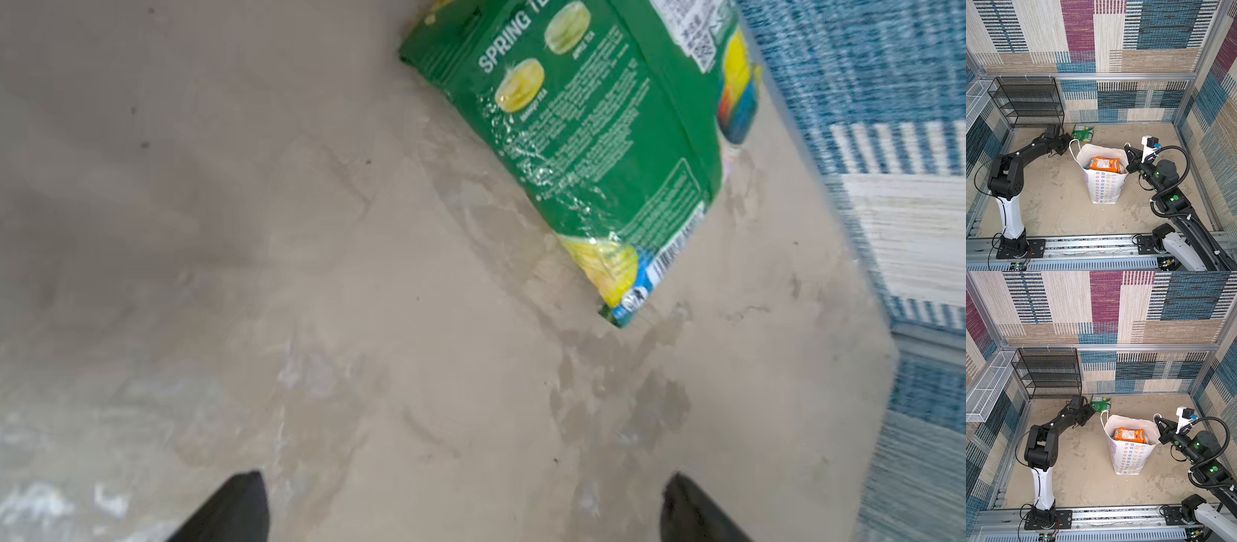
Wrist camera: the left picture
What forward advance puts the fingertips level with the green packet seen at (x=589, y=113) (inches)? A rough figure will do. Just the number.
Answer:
4
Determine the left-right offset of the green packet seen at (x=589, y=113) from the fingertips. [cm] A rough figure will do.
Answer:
4 to the right
